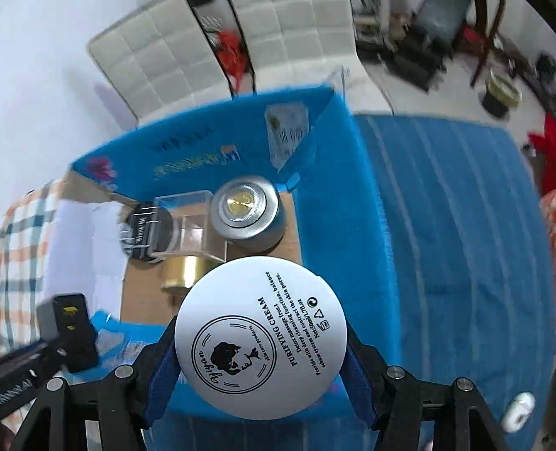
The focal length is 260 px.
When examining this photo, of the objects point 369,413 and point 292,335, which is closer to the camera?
point 369,413

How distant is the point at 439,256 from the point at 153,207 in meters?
0.333

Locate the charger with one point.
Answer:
(68, 325)

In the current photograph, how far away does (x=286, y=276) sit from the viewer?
3.60 inches

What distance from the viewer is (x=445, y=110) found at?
1.143 m

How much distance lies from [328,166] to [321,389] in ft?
0.587

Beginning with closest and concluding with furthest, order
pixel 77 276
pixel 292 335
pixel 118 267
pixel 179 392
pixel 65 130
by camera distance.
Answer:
pixel 292 335 → pixel 179 392 → pixel 77 276 → pixel 118 267 → pixel 65 130

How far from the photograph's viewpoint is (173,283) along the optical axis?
21.8cm

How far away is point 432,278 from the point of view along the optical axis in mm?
235

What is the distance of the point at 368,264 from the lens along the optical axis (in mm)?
161

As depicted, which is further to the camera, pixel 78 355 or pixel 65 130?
pixel 65 130

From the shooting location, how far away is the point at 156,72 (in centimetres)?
72.7

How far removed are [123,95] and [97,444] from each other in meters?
1.063

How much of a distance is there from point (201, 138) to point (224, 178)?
0.057m

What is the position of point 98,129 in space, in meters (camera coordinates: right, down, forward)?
(-0.727, -0.426, 0.816)

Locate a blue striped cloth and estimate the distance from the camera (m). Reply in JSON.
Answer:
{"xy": [448, 230], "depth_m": 0.248}

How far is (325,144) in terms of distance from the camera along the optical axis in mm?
216

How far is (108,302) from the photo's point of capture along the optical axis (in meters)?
0.266

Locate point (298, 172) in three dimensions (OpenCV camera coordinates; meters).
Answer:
(0.023, -0.056, 0.268)

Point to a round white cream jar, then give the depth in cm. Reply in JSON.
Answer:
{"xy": [260, 340], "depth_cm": 8.5}
